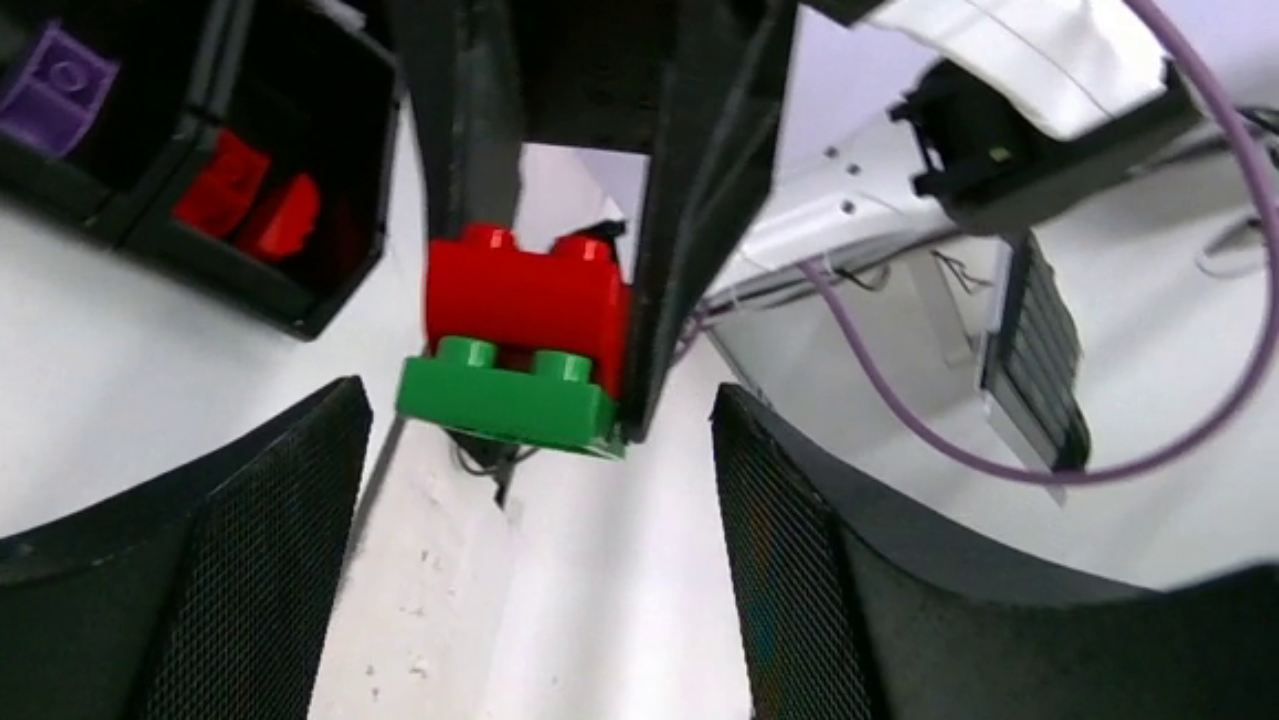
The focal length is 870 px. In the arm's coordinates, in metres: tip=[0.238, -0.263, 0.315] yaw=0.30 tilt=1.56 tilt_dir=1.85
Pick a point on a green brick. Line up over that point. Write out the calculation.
Green brick: pixel (551, 407)
Going straight down, the gripper lands at: (534, 395)
Gap right in the image ≈ -0.011 m
Gap up in the image ≈ -0.011 m
Image right, in the arm's axes = (cos(yaw), sin(yaw)) = (cos(0.30), sin(0.30)) = (0.955, 0.296)
Image up, in the arm's axes = (-sin(yaw), cos(yaw)) = (-0.296, 0.955)
Move = gap right × image right + gap up × image up = -0.011 × (0.955, 0.296) + (-0.011) × (-0.296, 0.955) = (-0.007, -0.014) m
New position = tip + move = (0.238, -0.263) + (-0.007, -0.014) = (0.231, -0.277) m
Distance to move = √((-0.007)² + (-0.014)²) = 0.016 m
Lined up before moving (within 0.02 m)? 0.016 < 0.02, so yes
